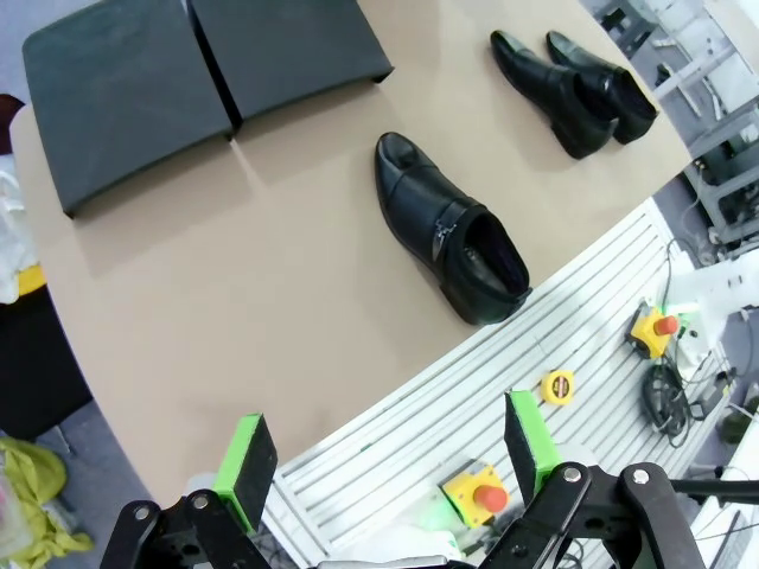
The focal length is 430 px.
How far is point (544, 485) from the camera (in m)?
0.091
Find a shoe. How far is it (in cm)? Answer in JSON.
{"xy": [448, 230], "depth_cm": 46.5}
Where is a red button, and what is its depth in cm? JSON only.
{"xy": [491, 497], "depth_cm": 53.5}
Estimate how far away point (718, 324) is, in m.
0.729
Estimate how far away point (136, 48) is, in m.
0.389
